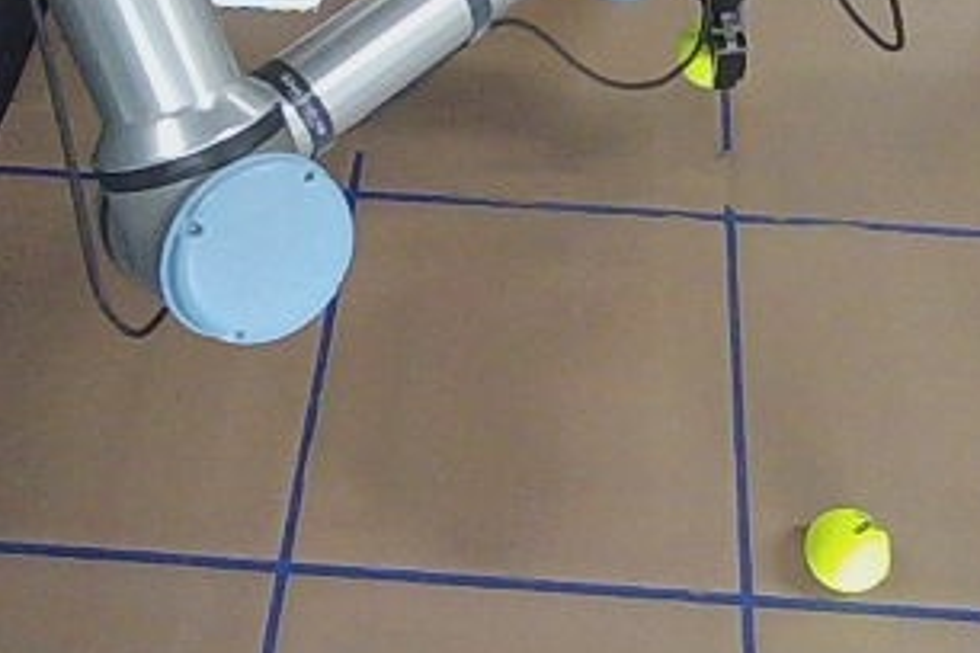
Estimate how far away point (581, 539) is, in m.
1.039
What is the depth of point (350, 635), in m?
0.993
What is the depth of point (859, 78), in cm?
135.3
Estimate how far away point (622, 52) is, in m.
1.374
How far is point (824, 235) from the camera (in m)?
1.229
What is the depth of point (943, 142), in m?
1.300
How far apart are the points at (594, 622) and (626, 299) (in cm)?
32.6
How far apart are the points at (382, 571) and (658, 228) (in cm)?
44.9
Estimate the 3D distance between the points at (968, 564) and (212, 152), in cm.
75.1
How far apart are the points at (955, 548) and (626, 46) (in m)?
0.657
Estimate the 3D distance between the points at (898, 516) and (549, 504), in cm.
31.1
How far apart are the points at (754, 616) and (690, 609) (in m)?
0.054
